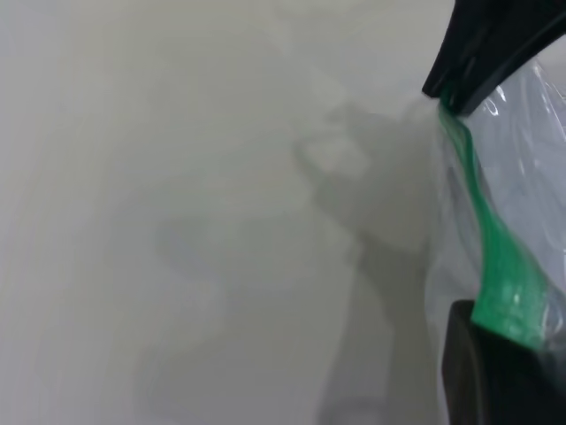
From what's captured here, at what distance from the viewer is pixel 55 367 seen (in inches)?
9.61

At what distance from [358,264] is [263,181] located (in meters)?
0.08

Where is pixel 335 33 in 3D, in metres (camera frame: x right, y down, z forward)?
(0.036, -0.143, 0.419)

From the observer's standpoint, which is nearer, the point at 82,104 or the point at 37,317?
the point at 37,317

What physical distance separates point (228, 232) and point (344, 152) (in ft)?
0.31

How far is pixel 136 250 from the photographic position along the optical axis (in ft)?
0.94

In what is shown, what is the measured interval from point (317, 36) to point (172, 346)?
0.27m

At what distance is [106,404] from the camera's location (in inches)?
9.28

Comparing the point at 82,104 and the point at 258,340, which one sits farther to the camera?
the point at 82,104

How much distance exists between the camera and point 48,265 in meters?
0.28

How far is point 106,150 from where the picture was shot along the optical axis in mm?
328

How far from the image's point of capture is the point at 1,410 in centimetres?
23.2

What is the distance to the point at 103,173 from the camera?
1.037ft

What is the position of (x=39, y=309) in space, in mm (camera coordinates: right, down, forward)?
(-119, 43, 261)

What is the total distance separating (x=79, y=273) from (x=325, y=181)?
0.15 metres

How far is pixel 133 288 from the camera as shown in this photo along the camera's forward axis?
27.3 cm
